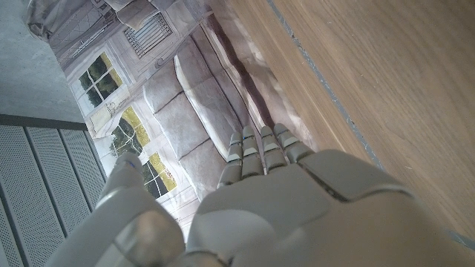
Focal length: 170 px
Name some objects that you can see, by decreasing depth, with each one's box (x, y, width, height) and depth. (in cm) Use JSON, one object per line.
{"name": "gray perforated metal panel", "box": [60, 130, 45, 78], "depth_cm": 136.6}
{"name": "gray perforated metal panel", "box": [27, 128, 63, 105], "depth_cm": 118.7}

